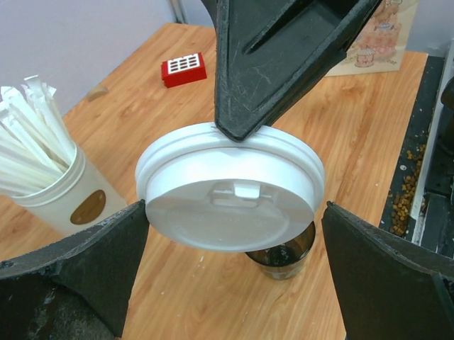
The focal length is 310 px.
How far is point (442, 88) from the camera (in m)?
0.579
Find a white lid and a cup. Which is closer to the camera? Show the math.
White lid: at (231, 194), depth ≈ 12.2 cm
Cup: at (79, 201), depth ≈ 41.2 cm
Compare the depths: 12.2 < 41.2
Closer to the camera: white lid
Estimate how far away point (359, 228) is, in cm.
10.8
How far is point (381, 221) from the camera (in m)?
0.456
